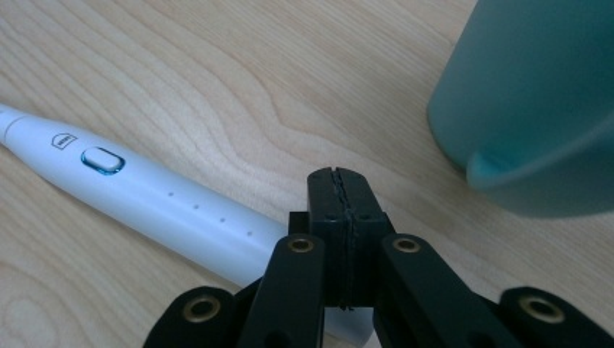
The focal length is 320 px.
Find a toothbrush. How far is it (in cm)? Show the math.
Location: (145, 192)
Endpoints: (118, 221), (147, 160)
Size in pixels = √((147 − 118)² + (221 − 160)²) = 68 px
Real size ≈ 2.6 cm
Depth = focal length × real size / size in pixels = 320 × 2.6 / 68 = 12.2 cm
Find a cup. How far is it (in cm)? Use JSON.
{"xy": [535, 93], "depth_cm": 8.5}
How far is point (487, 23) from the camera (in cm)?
9.2
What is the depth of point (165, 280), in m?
0.12
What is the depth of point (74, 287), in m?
0.11
